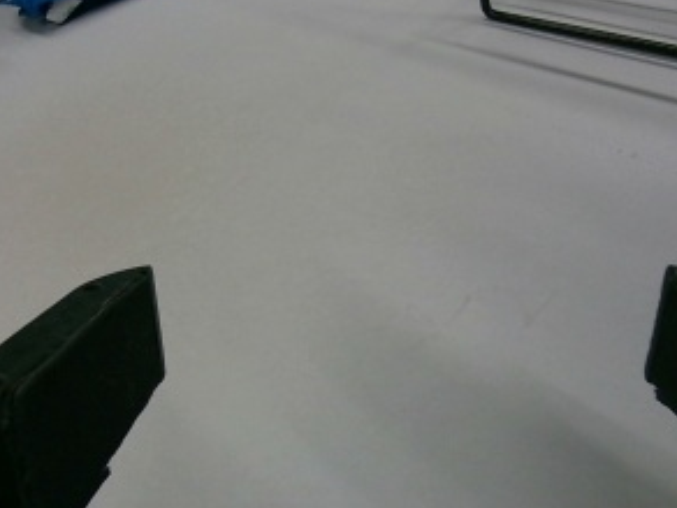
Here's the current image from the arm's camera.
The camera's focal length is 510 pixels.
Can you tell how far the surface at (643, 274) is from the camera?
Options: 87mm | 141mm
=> 141mm
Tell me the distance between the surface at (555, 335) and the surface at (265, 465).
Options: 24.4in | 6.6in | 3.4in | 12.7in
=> 3.4in
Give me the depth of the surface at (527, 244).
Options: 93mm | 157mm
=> 157mm
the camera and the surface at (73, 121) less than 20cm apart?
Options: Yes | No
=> No
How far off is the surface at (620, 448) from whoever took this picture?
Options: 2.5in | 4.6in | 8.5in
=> 4.6in
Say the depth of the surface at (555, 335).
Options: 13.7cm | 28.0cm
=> 13.7cm
